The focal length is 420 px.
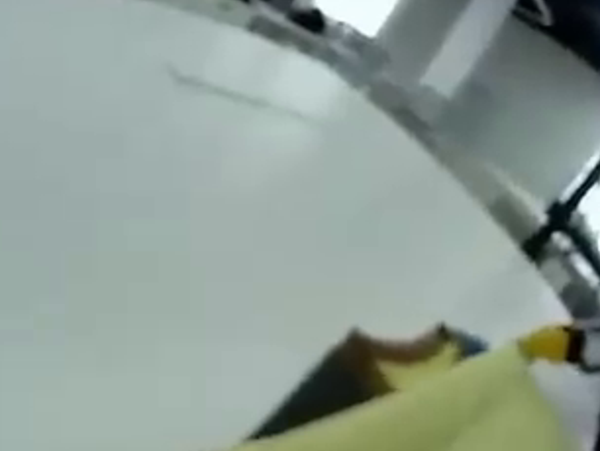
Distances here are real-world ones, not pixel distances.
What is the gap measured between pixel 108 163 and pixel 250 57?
0.595m

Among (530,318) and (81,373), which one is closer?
(81,373)

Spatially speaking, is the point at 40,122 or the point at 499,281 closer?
the point at 40,122

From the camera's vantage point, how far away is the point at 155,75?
0.428 meters

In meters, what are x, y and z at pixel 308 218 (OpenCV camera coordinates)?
(0.007, -0.006, 0.329)

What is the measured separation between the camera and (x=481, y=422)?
240mm

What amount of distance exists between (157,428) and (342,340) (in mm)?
118

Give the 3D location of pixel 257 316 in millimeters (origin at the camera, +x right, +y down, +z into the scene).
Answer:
(-21, 46, 208)

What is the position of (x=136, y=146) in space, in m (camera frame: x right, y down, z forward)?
(-0.114, -0.060, 0.281)

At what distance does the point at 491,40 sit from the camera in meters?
4.159

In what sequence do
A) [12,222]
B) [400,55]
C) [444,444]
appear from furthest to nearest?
[400,55], [444,444], [12,222]

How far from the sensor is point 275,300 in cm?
22.7

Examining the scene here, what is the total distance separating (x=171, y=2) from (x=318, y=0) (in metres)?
3.736

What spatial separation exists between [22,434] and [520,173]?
498.3 centimetres

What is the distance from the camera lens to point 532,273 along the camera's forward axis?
2.413ft

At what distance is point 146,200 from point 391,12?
16.420ft

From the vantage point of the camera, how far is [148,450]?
0.122 meters

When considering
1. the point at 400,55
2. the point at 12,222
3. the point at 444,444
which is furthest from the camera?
the point at 400,55

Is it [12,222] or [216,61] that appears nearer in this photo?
[12,222]

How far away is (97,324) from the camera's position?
15.1 centimetres

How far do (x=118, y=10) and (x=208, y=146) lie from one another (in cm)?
51.0

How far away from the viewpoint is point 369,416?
0.561ft

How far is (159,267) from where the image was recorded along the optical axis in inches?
7.76
